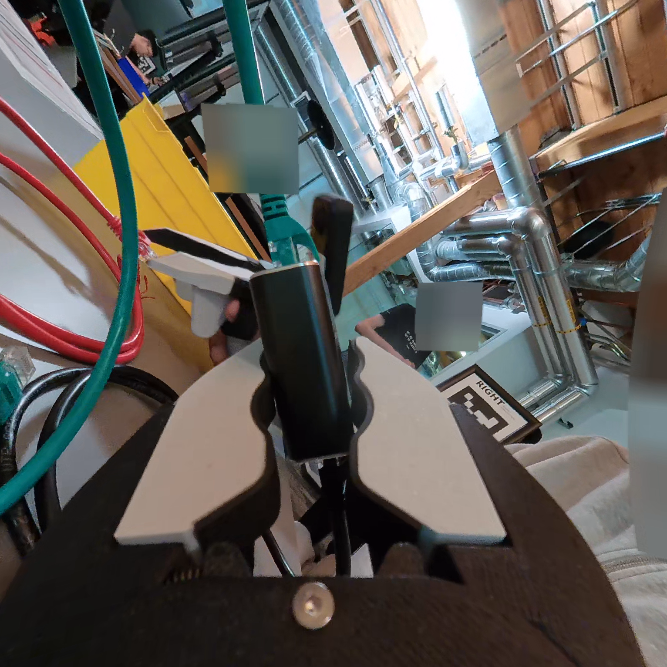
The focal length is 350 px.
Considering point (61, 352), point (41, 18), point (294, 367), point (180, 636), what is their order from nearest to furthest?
1. point (180, 636)
2. point (294, 367)
3. point (61, 352)
4. point (41, 18)

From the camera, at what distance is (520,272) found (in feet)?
9.49

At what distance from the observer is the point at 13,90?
0.35 meters

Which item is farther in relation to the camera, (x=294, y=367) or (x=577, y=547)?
(x=294, y=367)

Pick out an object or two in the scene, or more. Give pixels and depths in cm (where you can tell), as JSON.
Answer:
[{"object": "tall window", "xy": [448, 62]}, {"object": "straight pipes", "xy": [534, 265], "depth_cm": 270.1}]

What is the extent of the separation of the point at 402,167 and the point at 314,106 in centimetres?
186.7

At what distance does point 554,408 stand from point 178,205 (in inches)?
131.78

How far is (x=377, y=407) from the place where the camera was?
91 millimetres

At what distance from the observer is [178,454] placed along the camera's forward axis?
2.95 inches

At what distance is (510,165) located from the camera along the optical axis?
268.3 centimetres

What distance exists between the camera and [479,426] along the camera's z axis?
0.09 m

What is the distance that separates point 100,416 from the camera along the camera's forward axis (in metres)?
0.16

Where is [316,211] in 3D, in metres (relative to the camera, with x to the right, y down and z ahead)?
(-0.017, -0.107, 0.329)

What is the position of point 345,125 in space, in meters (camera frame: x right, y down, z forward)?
(0.138, -2.789, 5.126)

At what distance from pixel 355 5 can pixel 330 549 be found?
5.76m

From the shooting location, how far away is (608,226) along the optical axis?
9.941 ft

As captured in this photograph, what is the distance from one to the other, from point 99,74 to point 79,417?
0.11 meters

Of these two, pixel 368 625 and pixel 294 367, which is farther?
pixel 294 367
